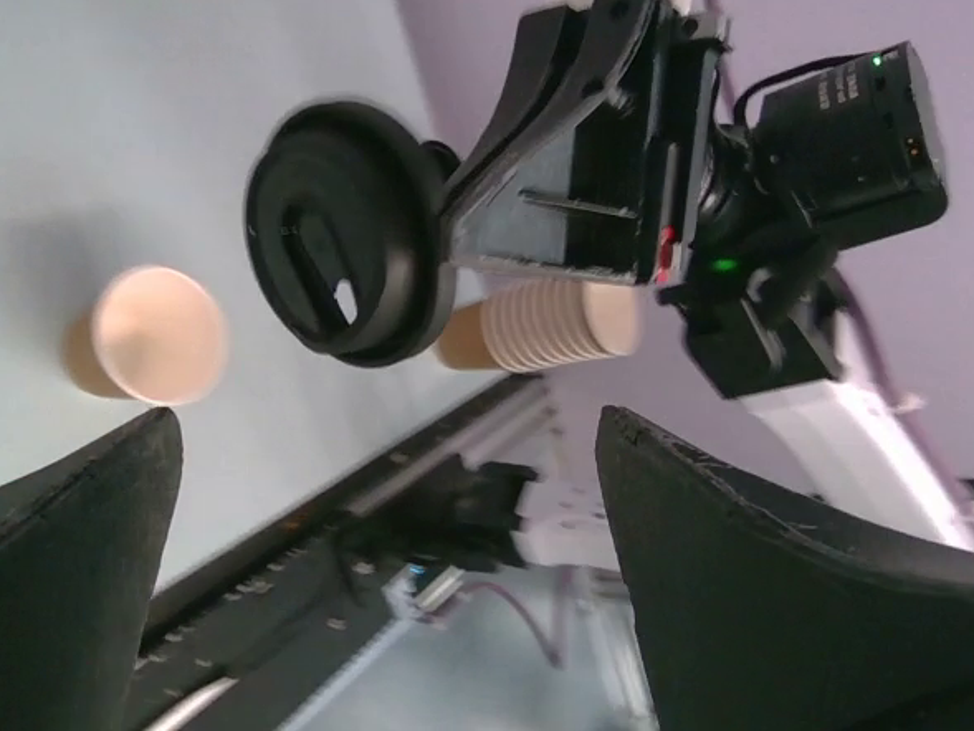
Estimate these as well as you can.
Q: If you set aside whichever of the paper cup and the black lid is farther from the camera, is the black lid what remains?
(a) yes
(b) no
A: (a)
Q: If a robot cleared objects in order of distance from the camera, nearest first, would the black lid be cleared before the paper cup?
(a) no
(b) yes
A: (b)
Q: With the photo rotated by one half turn, is the paper cup to the left or right of the black lid?
(a) right
(b) left
A: (a)
Q: A pointer held at the black lid should indicate the paper cup. Which way in the image does it aim horizontally, right or left?
(a) left
(b) right
A: (a)
